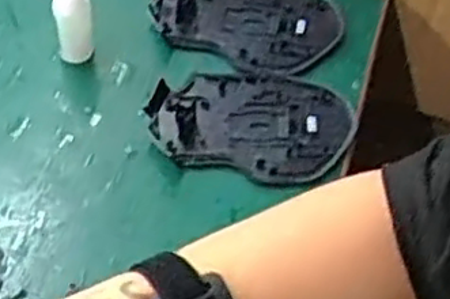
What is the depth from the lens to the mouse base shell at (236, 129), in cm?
50.4
